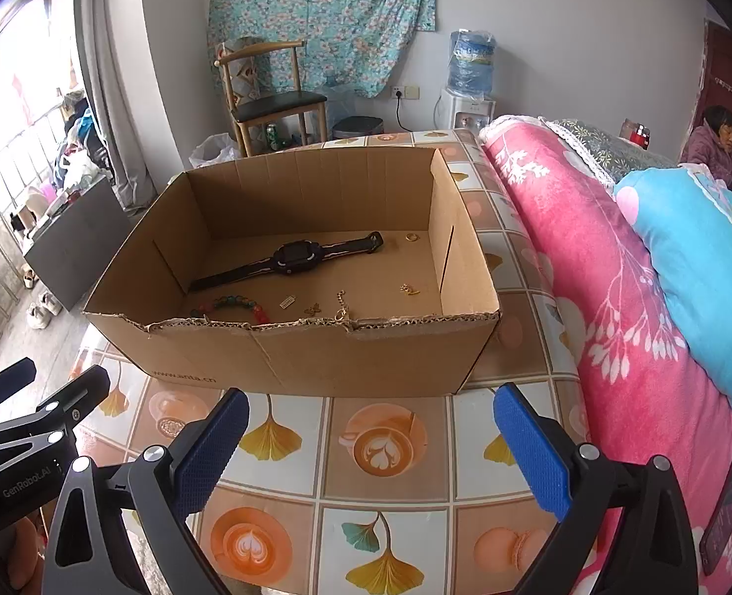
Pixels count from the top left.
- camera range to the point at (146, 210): 55.3 inches.
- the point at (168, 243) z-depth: 11.1 inches.
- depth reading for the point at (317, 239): 14.4 inches.
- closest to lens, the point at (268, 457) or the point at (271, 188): The point at (268, 457).
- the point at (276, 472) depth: 7.9 inches.
